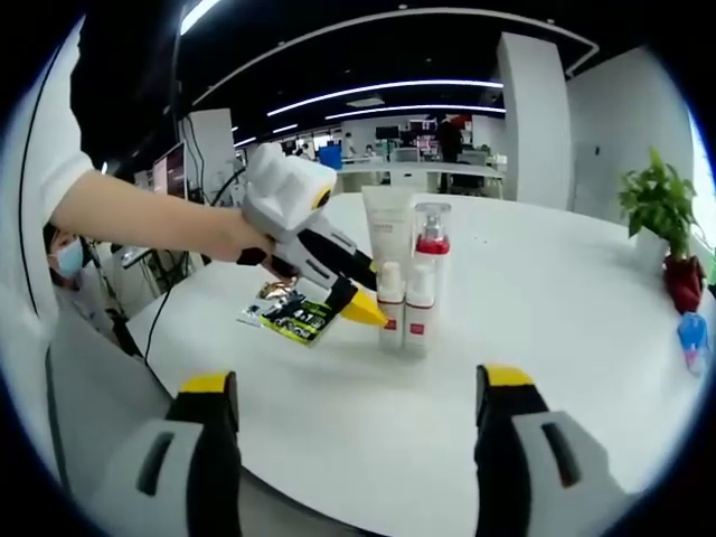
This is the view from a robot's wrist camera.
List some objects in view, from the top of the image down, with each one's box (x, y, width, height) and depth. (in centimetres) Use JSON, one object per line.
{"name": "computer monitor", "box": [408, 120, 28, 15], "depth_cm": 416.6}
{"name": "computer monitor", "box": [376, 125, 23, 15], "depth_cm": 465.7}
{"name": "computer monitor", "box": [399, 131, 18, 16], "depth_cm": 432.0}
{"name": "computer monitor", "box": [153, 142, 34, 57], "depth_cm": 53.7}
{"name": "white desk", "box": [338, 161, 167, 18], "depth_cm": 249.3}
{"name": "white cosmetic tube", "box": [362, 186, 52, 95], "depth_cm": 24.7}
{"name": "clear bottle with red collar", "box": [413, 202, 38, 110], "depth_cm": 23.4}
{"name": "black and green packet", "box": [239, 282, 97, 63], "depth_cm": 38.0}

